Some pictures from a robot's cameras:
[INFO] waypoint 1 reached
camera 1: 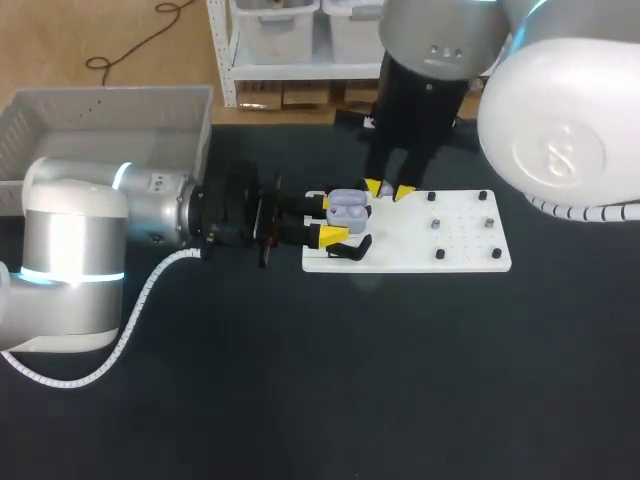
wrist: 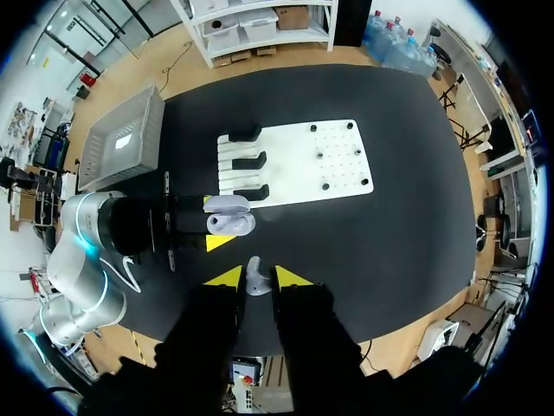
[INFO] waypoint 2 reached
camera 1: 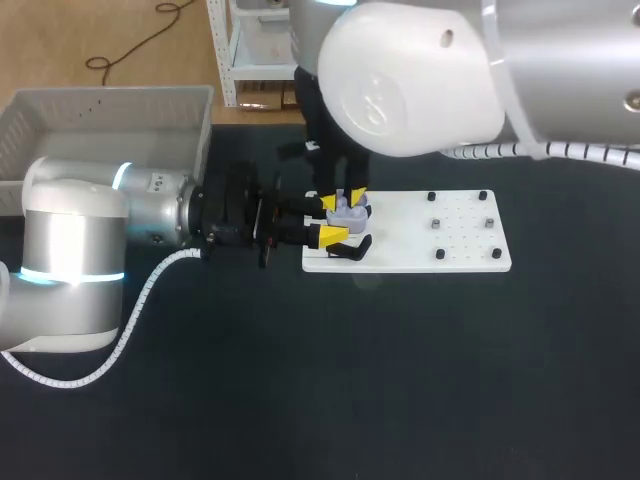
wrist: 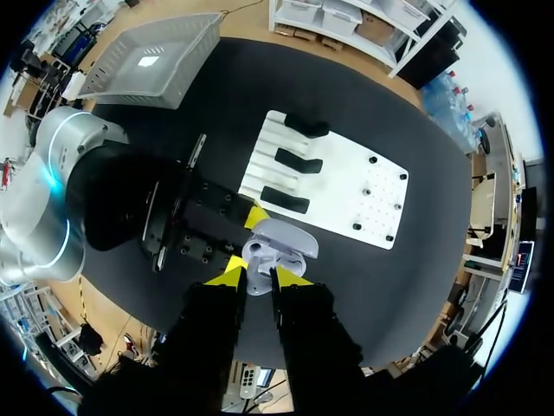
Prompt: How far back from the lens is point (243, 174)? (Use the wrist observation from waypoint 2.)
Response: 280 millimeters

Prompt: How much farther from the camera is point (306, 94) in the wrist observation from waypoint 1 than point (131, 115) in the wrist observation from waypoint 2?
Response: 79 millimeters

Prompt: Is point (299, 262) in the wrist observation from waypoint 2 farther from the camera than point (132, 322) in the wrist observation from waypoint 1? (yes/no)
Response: no

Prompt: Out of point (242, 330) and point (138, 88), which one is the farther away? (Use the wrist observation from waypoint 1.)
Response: point (138, 88)

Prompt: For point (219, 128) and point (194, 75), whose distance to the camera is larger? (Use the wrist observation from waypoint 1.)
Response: point (194, 75)

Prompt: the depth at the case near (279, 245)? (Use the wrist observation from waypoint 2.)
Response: 123 millimeters

